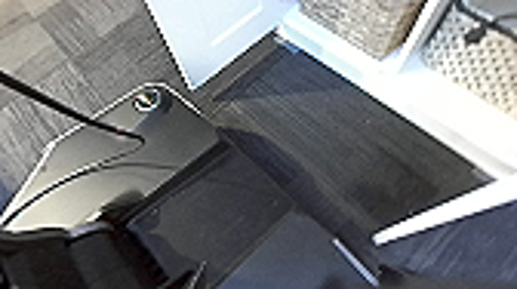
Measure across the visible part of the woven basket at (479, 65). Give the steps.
True span ≈ 13.3 cm
Opposite edges: (466, 88), (498, 36)
Span in the image = √((498 - 466)² + (88 - 36)²) = 61 px
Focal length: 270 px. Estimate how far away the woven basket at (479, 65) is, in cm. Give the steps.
Distance from the camera = focal length · true span / span in the image = 270 · 13.3 / 61 = 58.9 cm
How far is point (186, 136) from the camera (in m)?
0.52
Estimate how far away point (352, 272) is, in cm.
40.1
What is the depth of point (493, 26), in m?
0.54
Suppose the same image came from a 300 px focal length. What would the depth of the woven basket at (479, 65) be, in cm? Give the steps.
Distance from the camera = focal length · true span / span in the image = 300 · 13.3 / 61 = 65.4 cm
